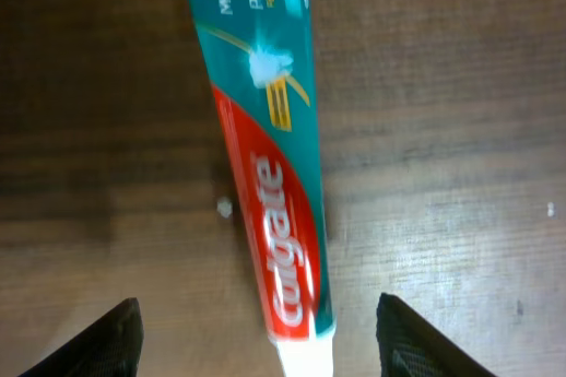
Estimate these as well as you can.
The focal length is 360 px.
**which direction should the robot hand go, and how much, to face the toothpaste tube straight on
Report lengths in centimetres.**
right by 0.2 centimeters; up by 7.1 centimeters

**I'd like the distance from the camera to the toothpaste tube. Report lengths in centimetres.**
7.9 centimeters

